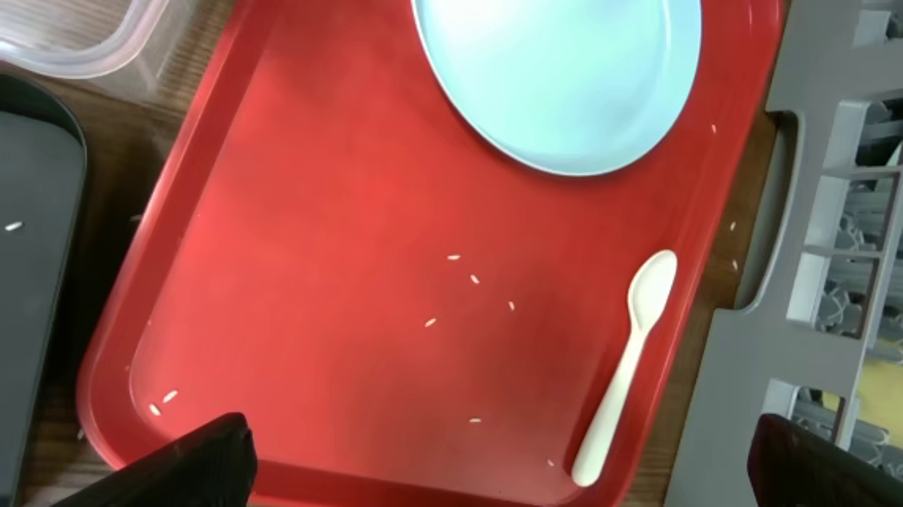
1. Is it an upward or downward move in the gripper's image to point at the light blue plate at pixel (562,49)?
up
2. How much space is there between your fingertips and the white spoon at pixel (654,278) in centimetres? Say it as you would aloud.
twenty-six centimetres
3. Operator check: the red tray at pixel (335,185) left or right of TCP?
left
4. How far do I shift left or right to line up with the light blue plate in centimetres? Say it as you would aloud.
right three centimetres
5. remaining TCP advance to the red tray in centimetres? Say it as you would aloud.
seventeen centimetres
